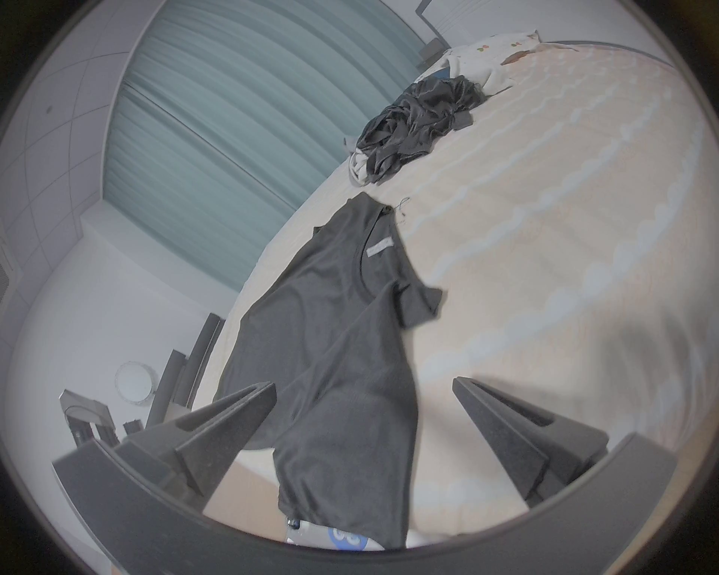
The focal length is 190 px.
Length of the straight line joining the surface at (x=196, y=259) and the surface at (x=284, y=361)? My estimate is 2.71 m.
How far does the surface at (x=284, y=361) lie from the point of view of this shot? Roughly 0.26 m from the viewpoint.
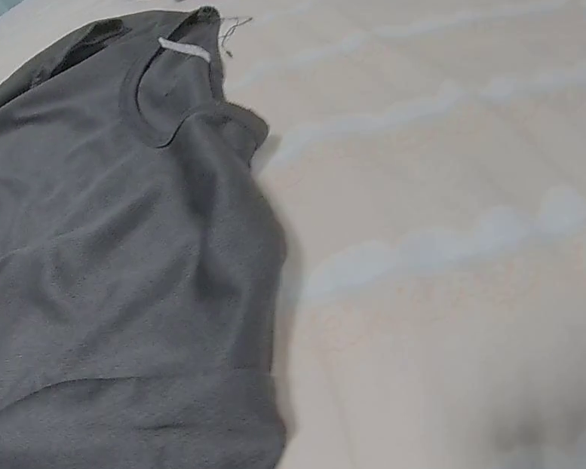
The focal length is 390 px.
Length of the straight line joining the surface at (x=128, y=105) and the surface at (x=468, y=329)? My estimate is 0.23 m.
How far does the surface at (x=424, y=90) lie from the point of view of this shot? Roughly 0.20 m from the viewpoint.
